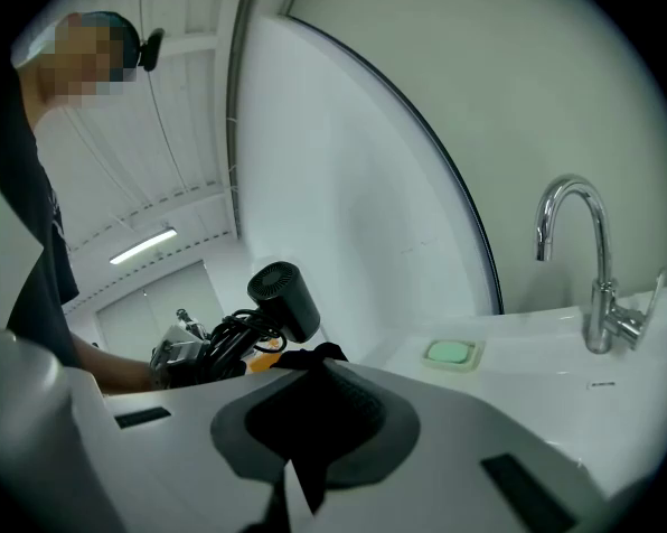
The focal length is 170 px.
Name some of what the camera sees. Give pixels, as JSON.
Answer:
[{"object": "hair dryer", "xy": [284, 300]}]

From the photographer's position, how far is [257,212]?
1.580 meters

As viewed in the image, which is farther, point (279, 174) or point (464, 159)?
point (279, 174)

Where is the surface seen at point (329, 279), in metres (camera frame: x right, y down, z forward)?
(-0.019, 0.064, 0.841)

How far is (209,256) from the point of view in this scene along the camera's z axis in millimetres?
3229

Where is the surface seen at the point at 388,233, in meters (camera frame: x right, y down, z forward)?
(0.153, -0.091, 0.455)

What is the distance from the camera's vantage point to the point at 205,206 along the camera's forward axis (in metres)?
2.263

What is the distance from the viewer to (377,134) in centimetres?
35.5

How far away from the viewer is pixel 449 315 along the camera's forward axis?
37.4 centimetres

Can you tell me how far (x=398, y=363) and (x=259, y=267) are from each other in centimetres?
101.2

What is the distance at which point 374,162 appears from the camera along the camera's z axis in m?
0.401

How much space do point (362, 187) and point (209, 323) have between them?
4.026m

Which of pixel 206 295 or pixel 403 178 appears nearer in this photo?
pixel 403 178

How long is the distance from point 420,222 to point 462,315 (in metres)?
0.242

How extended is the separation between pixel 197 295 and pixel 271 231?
3.061 m

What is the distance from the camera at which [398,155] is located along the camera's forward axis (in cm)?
34.0

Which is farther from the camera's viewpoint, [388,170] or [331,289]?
[331,289]

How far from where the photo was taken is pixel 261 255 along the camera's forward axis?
2236 millimetres
